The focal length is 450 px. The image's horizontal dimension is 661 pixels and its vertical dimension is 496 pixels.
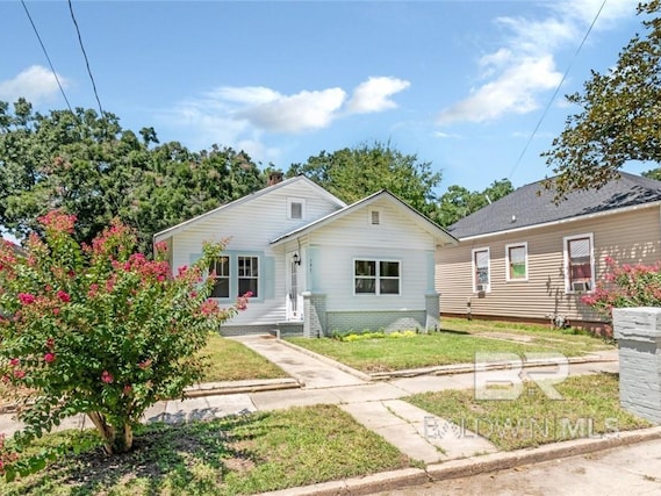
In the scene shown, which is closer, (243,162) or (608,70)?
(608,70)

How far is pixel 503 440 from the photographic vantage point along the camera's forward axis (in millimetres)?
4390

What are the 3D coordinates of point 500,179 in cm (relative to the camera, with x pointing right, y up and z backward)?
(1665, 674, -4447)

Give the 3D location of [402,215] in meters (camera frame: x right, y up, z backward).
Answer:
(2.22, 1.00, -13.90)

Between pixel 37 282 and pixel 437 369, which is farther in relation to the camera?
pixel 437 369

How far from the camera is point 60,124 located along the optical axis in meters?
28.6

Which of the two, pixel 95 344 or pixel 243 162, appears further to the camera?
pixel 243 162

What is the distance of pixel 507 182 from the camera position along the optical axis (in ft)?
144

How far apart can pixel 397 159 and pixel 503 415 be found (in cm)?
2781

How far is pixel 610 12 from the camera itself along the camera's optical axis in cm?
1104

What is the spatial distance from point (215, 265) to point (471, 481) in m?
11.1

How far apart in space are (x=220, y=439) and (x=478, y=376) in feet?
15.4

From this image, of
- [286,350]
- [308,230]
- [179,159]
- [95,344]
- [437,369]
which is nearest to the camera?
[95,344]

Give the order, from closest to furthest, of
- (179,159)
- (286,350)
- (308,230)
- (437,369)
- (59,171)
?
1. (437,369)
2. (286,350)
3. (308,230)
4. (59,171)
5. (179,159)

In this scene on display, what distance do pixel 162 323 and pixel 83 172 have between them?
23177 mm

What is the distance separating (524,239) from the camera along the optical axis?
15.9 m

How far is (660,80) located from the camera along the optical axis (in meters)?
11.3

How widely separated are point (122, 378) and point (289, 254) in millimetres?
11005

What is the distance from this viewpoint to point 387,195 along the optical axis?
13450mm

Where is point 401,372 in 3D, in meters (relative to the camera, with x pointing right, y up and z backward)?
(1.17, -2.06, -7.46)

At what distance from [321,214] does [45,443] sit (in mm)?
12292

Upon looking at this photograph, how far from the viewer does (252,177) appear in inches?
1194

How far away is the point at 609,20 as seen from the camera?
37.1ft
